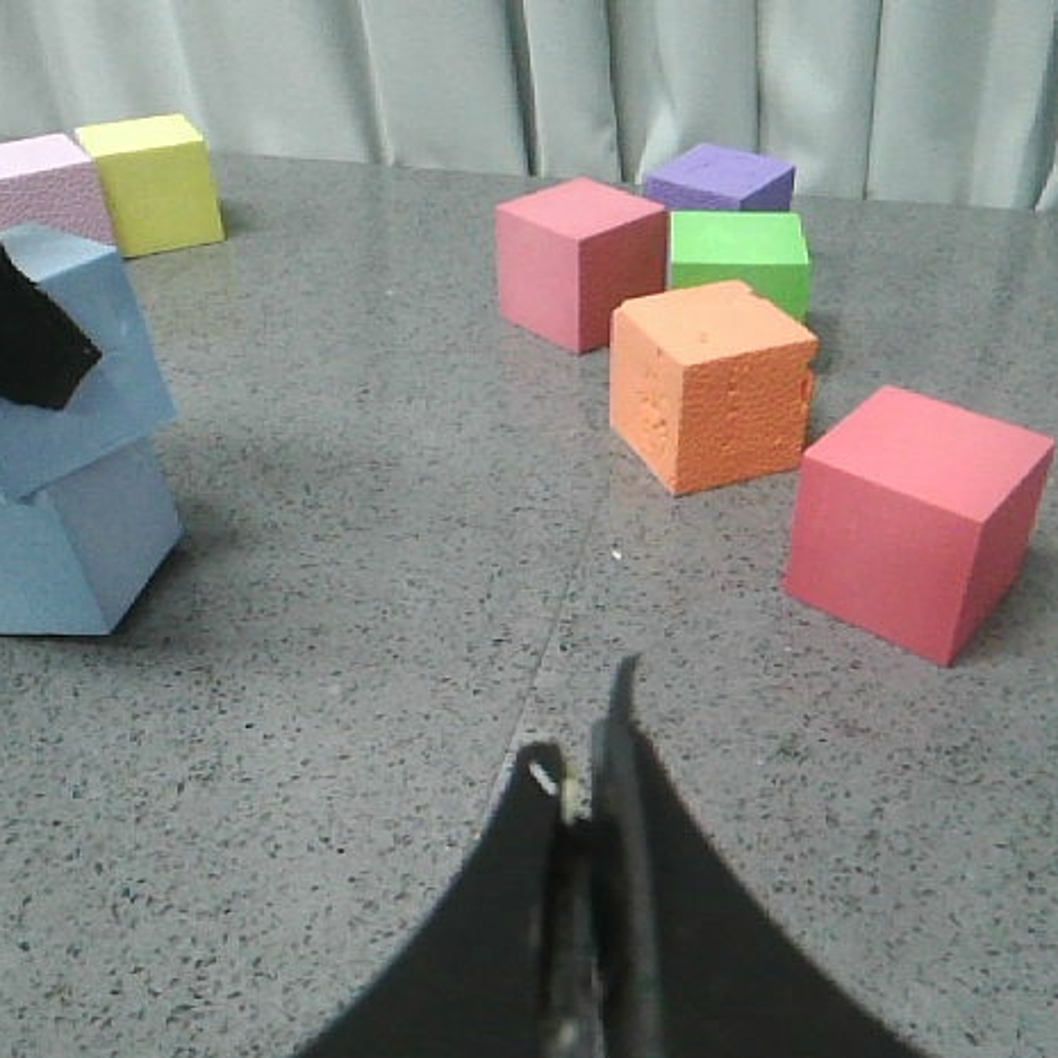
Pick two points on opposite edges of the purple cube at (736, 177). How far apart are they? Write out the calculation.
Real size ≈ 7.7 cm
Opposite edges: (647, 174), (793, 180)
Size in pixels = √((793 − 647)² + (180 − 174)²) = 146 px
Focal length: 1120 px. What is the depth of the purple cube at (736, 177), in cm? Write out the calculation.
Distance = focal length × real size / size in pixels = 1120 × 7.7 / 146 = 59.1 cm
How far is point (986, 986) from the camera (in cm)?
28.0
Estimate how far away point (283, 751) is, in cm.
34.4
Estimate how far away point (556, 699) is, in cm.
36.1
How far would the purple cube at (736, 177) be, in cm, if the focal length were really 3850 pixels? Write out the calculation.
Distance = focal length × real size / size in pixels = 3850 × 7.7 / 146 = 203.0 cm
